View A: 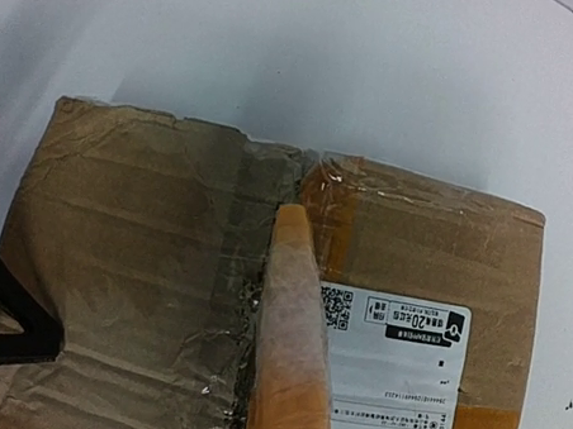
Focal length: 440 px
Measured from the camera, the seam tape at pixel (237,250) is 0.18 metres away.
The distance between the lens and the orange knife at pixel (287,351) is 0.09 metres.
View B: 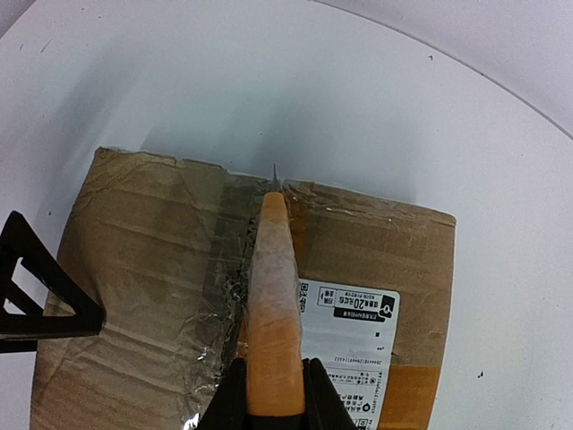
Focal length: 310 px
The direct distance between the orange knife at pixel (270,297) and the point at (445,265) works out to 0.14 metres.
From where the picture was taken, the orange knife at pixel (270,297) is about 0.09 metres away.
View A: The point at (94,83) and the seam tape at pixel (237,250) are 0.18 metres apart.
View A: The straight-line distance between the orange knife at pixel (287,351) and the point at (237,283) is 0.09 metres.
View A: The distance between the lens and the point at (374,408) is 0.17 metres.
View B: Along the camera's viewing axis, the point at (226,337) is 0.16 metres out.
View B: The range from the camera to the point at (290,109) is 0.28 metres.
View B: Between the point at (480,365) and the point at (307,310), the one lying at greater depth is the point at (480,365).
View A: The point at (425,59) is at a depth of 0.30 metres.
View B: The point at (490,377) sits 0.23 metres from the camera.
